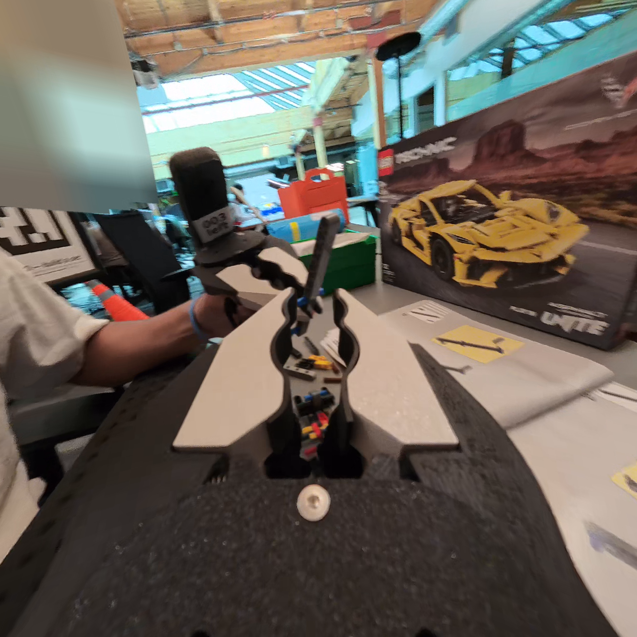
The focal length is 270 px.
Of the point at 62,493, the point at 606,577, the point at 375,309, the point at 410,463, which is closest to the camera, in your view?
the point at 410,463

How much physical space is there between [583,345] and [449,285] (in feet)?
0.60

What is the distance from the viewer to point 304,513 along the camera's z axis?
0.162ft

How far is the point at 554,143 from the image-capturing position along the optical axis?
269mm

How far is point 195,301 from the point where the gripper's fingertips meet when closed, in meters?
0.25

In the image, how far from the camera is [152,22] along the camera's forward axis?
362.7 cm

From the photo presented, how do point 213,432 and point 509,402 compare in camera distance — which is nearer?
point 213,432

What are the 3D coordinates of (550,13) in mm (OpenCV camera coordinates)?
(2869, -3776, 3304)

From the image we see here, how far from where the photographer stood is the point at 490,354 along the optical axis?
0.30m

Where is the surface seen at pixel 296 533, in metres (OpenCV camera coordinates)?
(-0.004, 0.037, 0.046)

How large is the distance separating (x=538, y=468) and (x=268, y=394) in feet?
0.73

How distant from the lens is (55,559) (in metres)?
0.05

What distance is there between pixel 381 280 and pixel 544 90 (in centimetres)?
38.9

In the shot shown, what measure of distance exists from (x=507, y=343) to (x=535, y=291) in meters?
0.07

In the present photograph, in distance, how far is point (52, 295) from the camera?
351mm

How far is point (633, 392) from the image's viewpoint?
22.9cm

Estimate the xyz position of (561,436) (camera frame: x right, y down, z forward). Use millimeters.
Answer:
(188, 91, 207)

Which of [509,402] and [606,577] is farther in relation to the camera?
[509,402]

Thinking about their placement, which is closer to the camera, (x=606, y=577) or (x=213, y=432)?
(x=213, y=432)

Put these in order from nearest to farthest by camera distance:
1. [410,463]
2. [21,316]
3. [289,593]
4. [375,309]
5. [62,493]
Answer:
1. [289,593]
2. [410,463]
3. [62,493]
4. [21,316]
5. [375,309]

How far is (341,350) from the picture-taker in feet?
0.36

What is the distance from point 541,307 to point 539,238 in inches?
3.25

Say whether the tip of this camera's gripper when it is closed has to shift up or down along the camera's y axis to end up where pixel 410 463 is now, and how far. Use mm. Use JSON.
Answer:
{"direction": "down", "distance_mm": 48}

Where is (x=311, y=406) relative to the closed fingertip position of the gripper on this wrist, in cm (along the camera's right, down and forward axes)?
(-0.7, 10.5, 12.2)

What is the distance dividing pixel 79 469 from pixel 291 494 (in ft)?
1.03

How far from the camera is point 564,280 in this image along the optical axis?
0.30 m

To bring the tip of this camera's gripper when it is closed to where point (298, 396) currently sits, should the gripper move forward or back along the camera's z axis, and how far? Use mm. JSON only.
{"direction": "forward", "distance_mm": 137}
